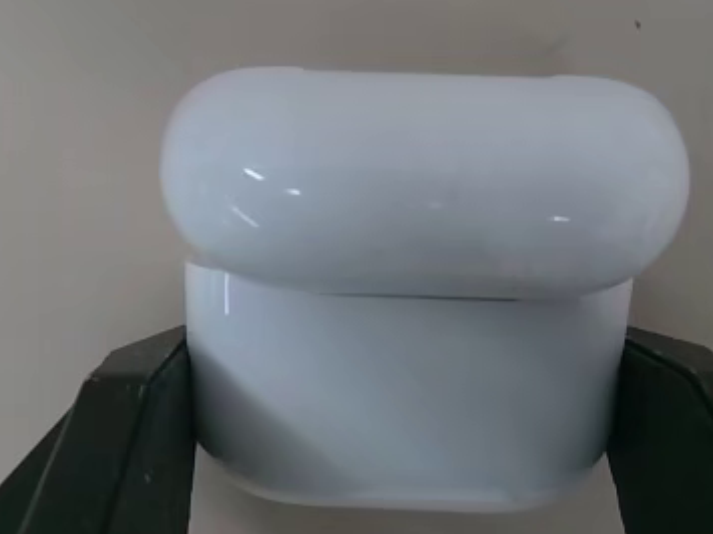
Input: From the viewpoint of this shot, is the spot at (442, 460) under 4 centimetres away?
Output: No.
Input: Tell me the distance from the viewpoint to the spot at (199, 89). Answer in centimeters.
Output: The depth of the spot at (199, 89) is 7.6 centimetres.
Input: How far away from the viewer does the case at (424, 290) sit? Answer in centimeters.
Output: The distance from the camera to the case at (424, 290) is 7.7 centimetres.
